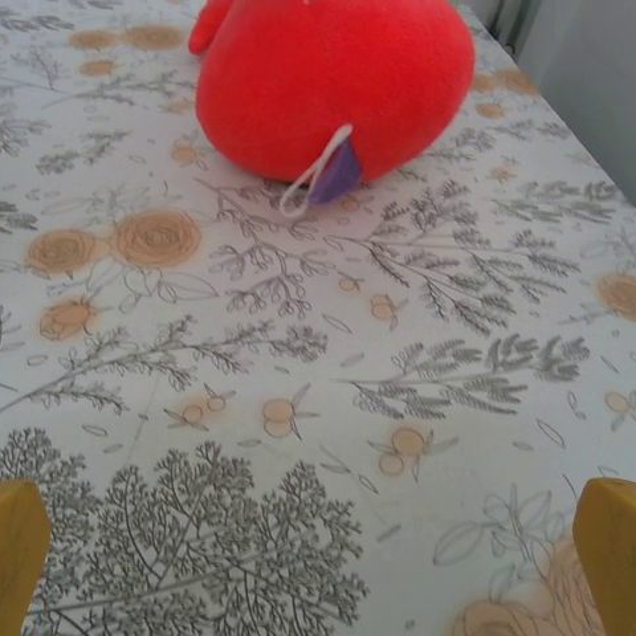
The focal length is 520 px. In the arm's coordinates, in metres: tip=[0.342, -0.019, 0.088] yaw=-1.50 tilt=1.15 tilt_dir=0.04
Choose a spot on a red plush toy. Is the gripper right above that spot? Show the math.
Red plush toy: at (333, 86)
Where the gripper would land: (289, 599)
Offset right in the picture ≈ 0.010 m
Offset up in the picture ≈ 0.166 m
Picture right, in the arm's axes = (cos(yaw), sin(yaw)) = (cos(-1.50), sin(-1.50)) = (0.071, -0.997)
Picture up, in the arm's axes = (-sin(yaw), cos(yaw)) = (0.997, 0.071)
Move = offset right * picture right + offset up * picture up = 0.010 * (0.071, -0.997) + 0.166 * (0.997, 0.071) = (0.166, 0.002) m
New position = tip + move = (0.342, -0.019) + (0.166, 0.002) = (0.508, -0.017) m
Distance to move = sqrt(0.166^2 + 0.002^2) = 0.166 m
Lined up (within 0.02 m)? 0.166 >= 0.02, so no
